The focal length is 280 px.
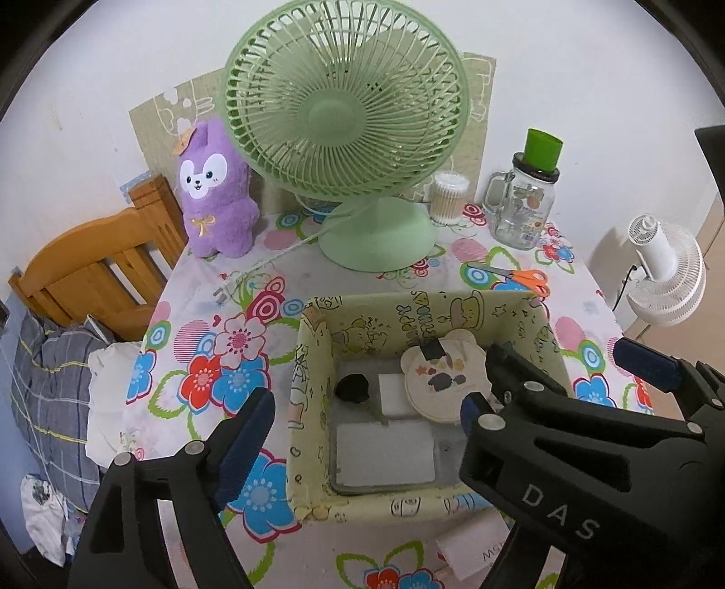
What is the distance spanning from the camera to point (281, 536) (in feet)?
0.596

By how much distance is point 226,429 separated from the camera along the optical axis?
81 millimetres

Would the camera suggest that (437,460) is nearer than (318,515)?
No

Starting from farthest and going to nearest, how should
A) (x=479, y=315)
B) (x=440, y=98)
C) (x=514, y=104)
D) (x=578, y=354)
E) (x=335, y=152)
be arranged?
(x=514, y=104), (x=578, y=354), (x=479, y=315), (x=335, y=152), (x=440, y=98)

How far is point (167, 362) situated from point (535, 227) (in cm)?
54.0

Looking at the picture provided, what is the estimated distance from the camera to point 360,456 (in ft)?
0.639

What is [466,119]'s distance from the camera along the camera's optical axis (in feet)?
0.596

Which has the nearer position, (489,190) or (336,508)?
(336,508)

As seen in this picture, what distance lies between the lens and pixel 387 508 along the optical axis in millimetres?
123

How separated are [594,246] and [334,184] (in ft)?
2.426

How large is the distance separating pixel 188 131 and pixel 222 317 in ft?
0.992

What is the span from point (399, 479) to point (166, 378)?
293 millimetres

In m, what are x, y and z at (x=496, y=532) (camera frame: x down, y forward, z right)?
(0.173, 0.156, 0.105)

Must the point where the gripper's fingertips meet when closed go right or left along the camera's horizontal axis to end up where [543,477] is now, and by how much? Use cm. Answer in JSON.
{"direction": "right", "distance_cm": 4.1}

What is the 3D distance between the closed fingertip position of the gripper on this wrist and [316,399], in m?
0.072

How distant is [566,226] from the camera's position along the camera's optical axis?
0.513 meters

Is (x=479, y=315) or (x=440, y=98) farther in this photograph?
(x=479, y=315)

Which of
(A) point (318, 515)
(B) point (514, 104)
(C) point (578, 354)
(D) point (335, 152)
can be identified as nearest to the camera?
(A) point (318, 515)

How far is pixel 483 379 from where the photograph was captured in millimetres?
202

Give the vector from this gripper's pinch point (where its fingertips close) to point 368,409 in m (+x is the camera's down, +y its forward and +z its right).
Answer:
(0.047, 0.107, 0.002)

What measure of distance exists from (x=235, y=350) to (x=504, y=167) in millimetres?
522

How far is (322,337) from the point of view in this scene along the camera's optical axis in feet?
0.729

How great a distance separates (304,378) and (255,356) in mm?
143

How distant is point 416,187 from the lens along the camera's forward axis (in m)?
0.435

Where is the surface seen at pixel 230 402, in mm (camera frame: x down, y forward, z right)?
(90, 260, -143)

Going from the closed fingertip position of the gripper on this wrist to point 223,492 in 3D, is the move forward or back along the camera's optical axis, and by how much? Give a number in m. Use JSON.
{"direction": "back", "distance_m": 0.067}

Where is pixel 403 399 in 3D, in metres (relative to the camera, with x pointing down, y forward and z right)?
(0.068, 0.223, 0.031)
